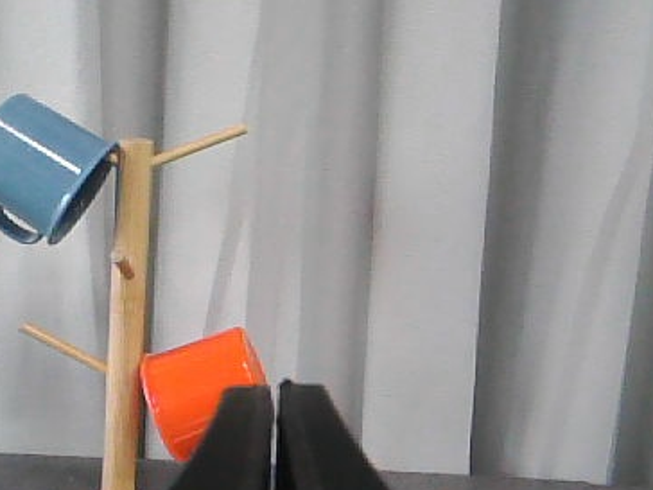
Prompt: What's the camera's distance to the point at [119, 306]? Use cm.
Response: 54.9

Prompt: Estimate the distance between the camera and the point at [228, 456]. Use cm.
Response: 9.2

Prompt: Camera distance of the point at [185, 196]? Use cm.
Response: 68.9

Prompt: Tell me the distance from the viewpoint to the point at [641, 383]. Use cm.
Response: 78.8

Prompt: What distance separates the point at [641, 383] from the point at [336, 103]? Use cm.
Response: 36.3

